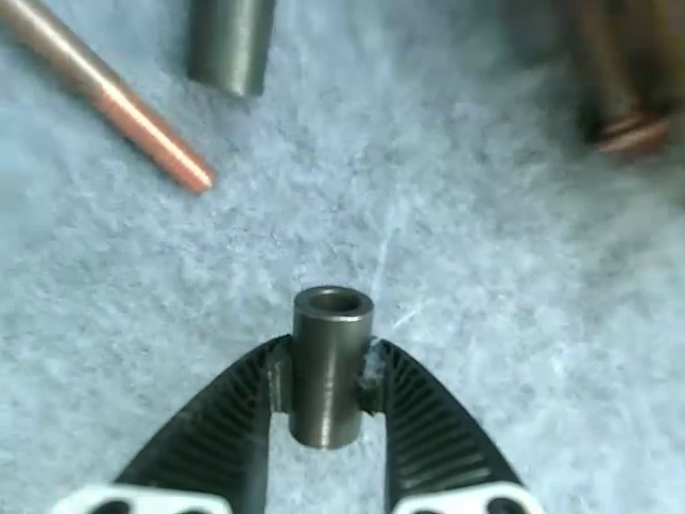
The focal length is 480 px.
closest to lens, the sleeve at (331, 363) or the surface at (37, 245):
sleeve at (331, 363)
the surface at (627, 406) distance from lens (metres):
0.157
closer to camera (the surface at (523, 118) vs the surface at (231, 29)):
surface at (231, 29)
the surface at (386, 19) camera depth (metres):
0.114
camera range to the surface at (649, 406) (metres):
0.157
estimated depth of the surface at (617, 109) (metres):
0.113
